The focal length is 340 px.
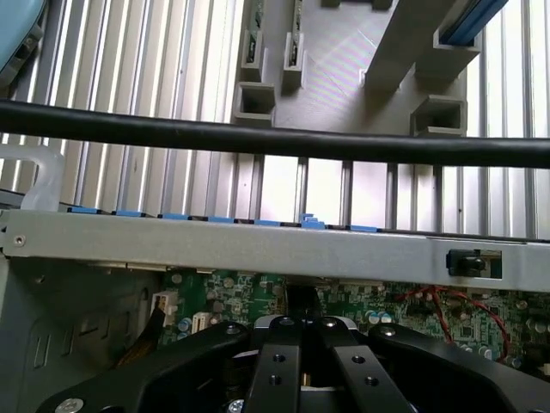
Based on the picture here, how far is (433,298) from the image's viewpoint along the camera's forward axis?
26.2 cm

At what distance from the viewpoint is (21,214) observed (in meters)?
0.125

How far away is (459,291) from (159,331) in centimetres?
22.3

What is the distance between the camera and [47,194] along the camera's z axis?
154 mm

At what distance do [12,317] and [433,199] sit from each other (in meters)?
0.298

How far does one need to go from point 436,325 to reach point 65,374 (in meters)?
0.249

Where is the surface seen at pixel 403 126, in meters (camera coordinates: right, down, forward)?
(0.115, -0.075, 0.299)

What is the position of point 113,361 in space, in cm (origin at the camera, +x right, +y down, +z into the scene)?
(-10.5, 9.9, 21.9)

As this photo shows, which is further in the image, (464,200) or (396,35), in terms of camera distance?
(464,200)

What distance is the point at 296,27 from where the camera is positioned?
293mm

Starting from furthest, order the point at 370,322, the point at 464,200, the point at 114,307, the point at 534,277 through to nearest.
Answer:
the point at 464,200 → the point at 370,322 → the point at 114,307 → the point at 534,277

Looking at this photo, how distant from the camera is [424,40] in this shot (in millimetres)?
234

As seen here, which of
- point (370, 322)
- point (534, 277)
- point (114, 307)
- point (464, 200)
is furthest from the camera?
point (464, 200)

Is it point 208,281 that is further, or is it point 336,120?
point 336,120

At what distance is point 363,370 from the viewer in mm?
82

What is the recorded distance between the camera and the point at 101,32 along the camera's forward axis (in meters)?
0.322

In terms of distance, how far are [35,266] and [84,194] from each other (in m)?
0.178

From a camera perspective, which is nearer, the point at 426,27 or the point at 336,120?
the point at 426,27

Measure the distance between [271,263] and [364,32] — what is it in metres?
0.279

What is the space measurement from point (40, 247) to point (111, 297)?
0.094m

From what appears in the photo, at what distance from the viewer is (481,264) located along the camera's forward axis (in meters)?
0.109

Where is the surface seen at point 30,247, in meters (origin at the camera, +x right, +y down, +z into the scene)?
(-0.090, 0.014, 0.123)

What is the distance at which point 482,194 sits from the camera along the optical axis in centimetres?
29.5
